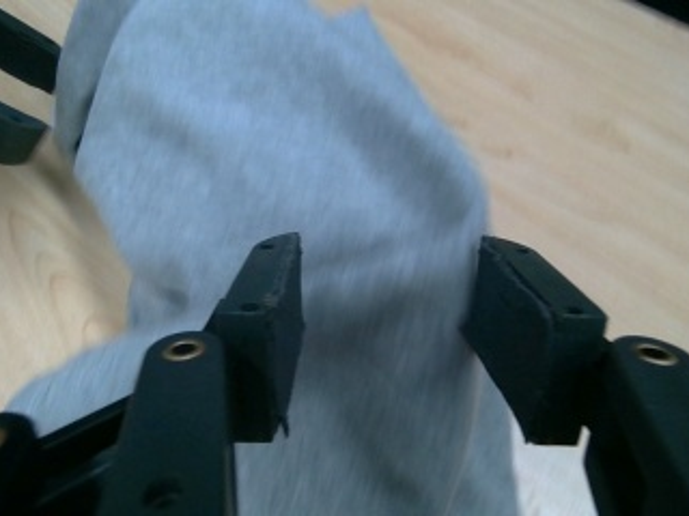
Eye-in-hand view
From the lens, the point at (82, 46) is about 7 inches away.
The point at (593, 29) sits 14 inches from the camera.
In terms of distance to the camera, between the point at (649, 110) and the point at (13, 218) the larger belongs to the point at (649, 110).
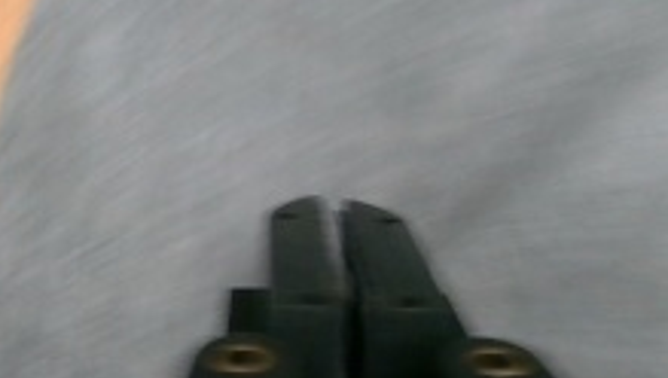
From the lens, the point at (361, 227) is about 4 inches away.
The point at (367, 309) sits 3 inches from the camera.
In terms of distance to the camera, between the point at (35, 44) and the point at (324, 355) the larger belongs to the point at (35, 44).
